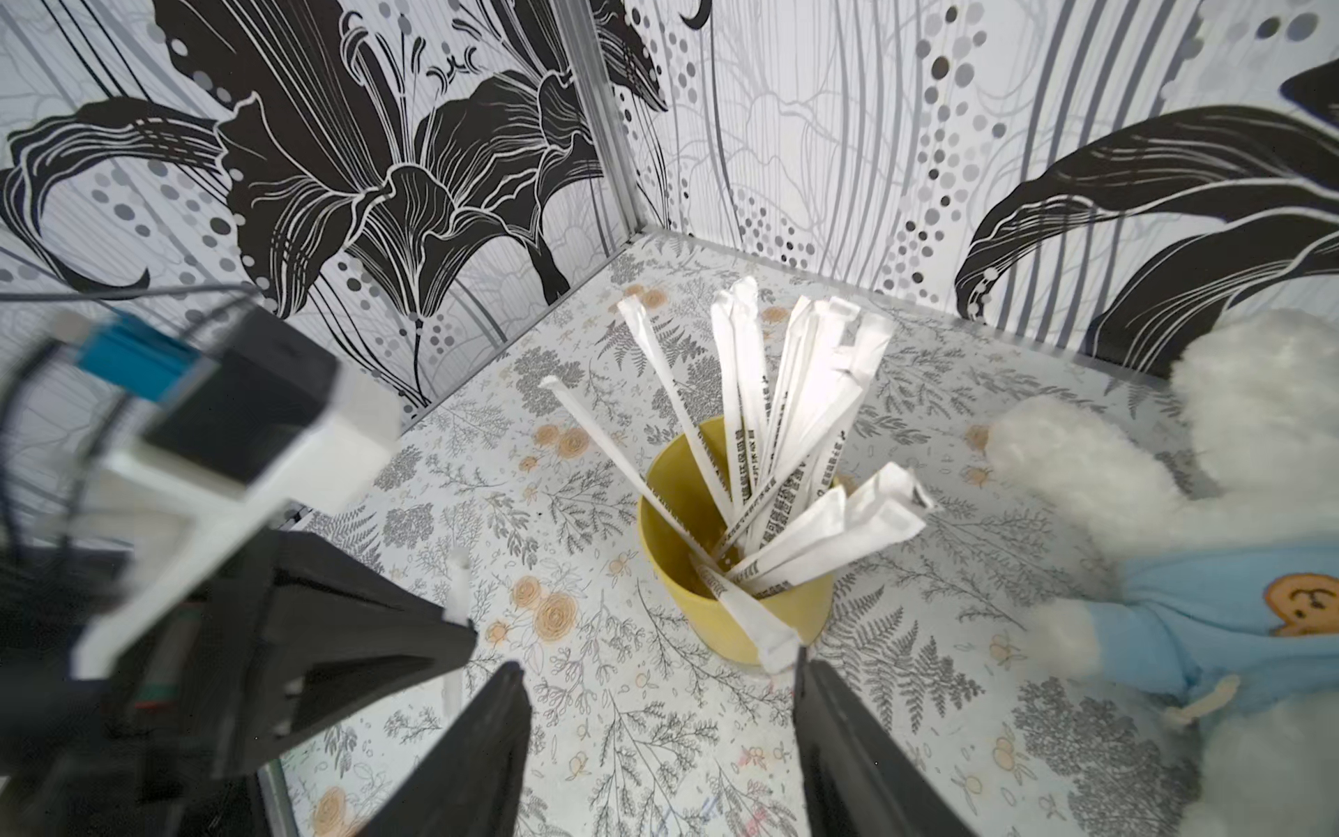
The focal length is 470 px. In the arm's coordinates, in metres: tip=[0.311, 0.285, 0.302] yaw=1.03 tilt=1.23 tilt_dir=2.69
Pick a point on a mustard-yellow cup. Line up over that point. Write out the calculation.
Mustard-yellow cup: at (667, 480)
Spot straight below the gripper: (770, 828)
Error right in the image ~ -0.034 m
Error up in the image ~ 0.155 m
Image right, in the arm's axes = (cos(yaw), sin(yaw)) = (cos(1.03), sin(1.03)) = (0.515, 0.857)
Image up, in the arm's axes = (-sin(yaw), cos(yaw)) = (-0.857, 0.515)
Move = error right * image right + error up * image up = -0.034 * (0.515, 0.857) + 0.155 * (-0.857, 0.515) = (-0.150, 0.051) m
Target = tip + move = (0.311, 0.285) + (-0.150, 0.051) = (0.161, 0.336) m
Length of the move = sqrt((-0.150)**2 + 0.051**2) = 0.158 m
Already lined up (within 0.02 m)? 0.158 >= 0.02, so no
